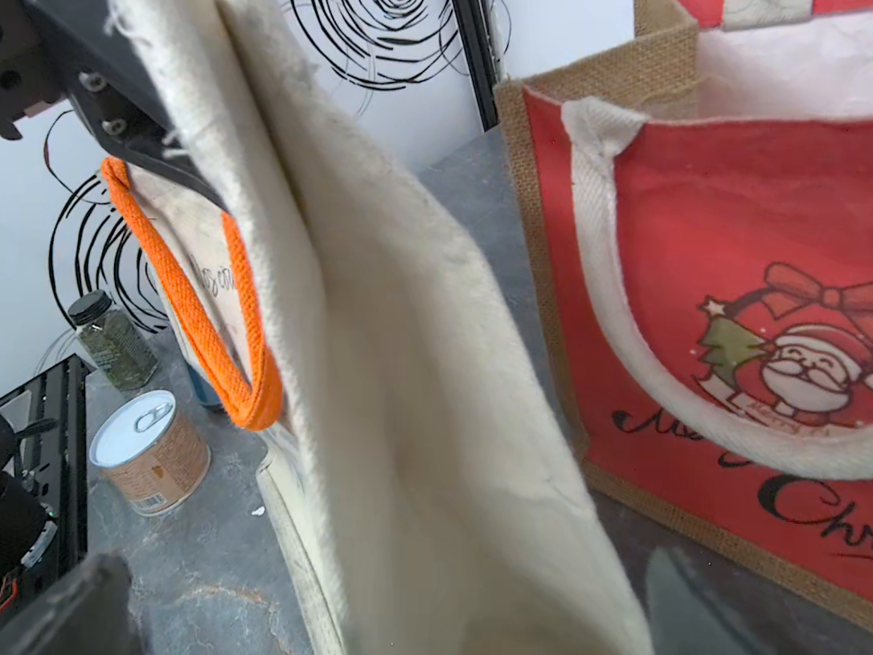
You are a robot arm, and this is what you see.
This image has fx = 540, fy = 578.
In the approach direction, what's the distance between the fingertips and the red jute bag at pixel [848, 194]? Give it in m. 0.107 m
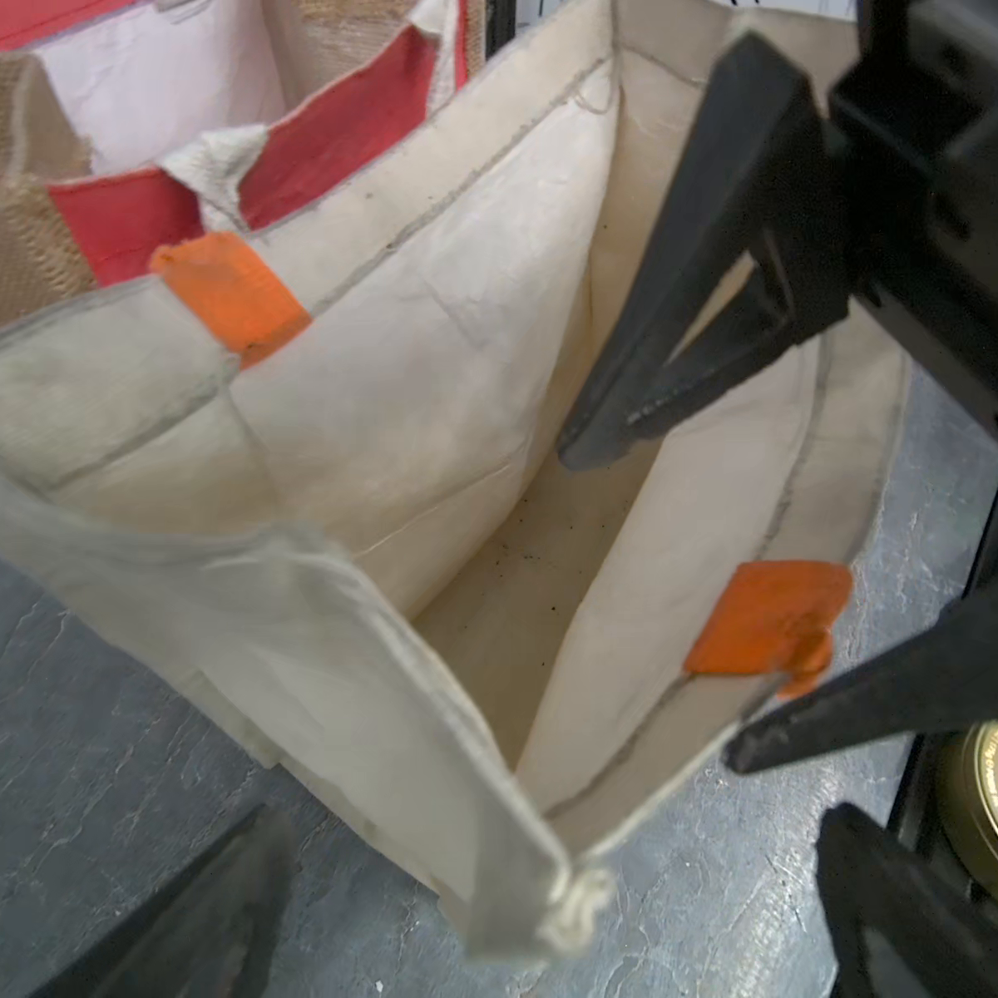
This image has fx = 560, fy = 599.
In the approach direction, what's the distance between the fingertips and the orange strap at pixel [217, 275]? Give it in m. 0.099 m
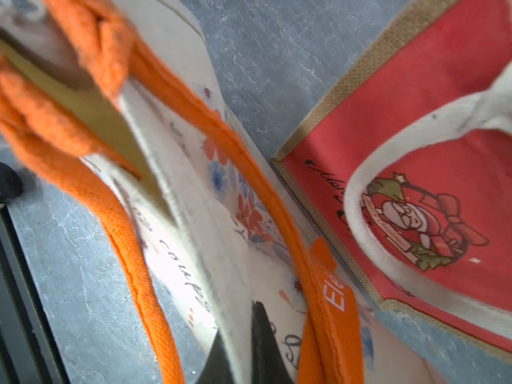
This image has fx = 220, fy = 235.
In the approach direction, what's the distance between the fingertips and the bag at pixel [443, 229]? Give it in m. 0.080 m
